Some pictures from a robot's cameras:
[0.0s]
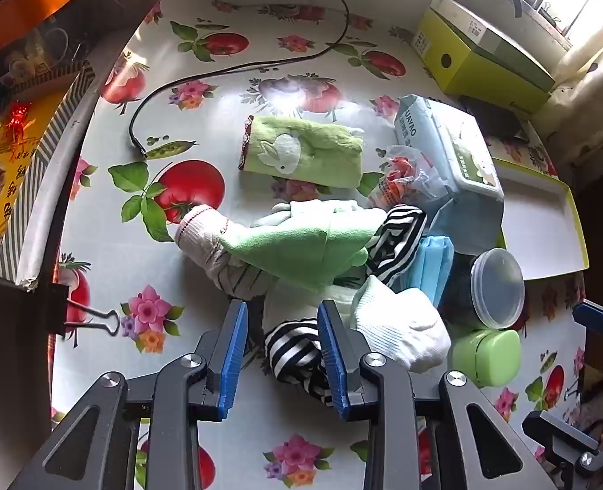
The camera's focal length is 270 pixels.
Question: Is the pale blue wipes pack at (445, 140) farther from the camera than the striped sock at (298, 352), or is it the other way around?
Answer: pale blue wipes pack

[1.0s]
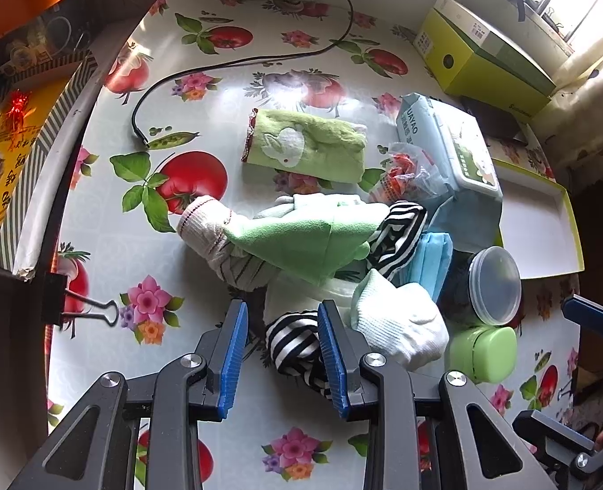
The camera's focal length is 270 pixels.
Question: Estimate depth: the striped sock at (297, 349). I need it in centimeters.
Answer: 17.2

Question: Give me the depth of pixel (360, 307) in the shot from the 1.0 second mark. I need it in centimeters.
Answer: 16.9

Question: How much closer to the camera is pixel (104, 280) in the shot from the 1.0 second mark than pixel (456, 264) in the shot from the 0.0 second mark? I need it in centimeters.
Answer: 3.9

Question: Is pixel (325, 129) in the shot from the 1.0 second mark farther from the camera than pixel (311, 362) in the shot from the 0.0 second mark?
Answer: yes

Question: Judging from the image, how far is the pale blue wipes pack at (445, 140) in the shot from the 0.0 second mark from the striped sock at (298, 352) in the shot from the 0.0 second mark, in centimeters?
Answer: 22.4

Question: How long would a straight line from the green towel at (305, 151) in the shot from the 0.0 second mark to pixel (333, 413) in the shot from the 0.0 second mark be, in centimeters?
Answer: 22.8

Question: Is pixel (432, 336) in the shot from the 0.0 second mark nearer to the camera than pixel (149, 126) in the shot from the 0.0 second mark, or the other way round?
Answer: pixel (432, 336) in the shot from the 0.0 second mark

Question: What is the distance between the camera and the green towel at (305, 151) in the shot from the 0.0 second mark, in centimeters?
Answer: 23.4

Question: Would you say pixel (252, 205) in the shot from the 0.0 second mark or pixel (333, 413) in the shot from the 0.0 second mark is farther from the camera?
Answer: pixel (252, 205) in the shot from the 0.0 second mark

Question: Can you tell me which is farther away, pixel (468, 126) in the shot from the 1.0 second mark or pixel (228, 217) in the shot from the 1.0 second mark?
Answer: pixel (468, 126) in the shot from the 1.0 second mark

